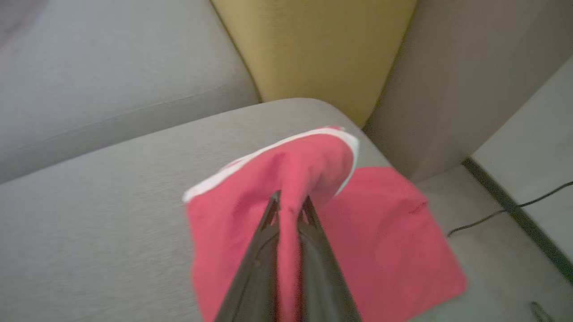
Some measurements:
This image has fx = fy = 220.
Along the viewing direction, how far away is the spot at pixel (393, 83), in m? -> 0.548 meters
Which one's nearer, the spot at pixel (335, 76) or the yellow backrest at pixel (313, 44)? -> the yellow backrest at pixel (313, 44)
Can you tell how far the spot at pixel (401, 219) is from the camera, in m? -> 0.223 meters
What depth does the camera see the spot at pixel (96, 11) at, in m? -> 0.584 meters
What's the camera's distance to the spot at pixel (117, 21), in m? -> 0.536 meters
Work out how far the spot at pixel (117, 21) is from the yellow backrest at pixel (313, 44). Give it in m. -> 0.526 meters
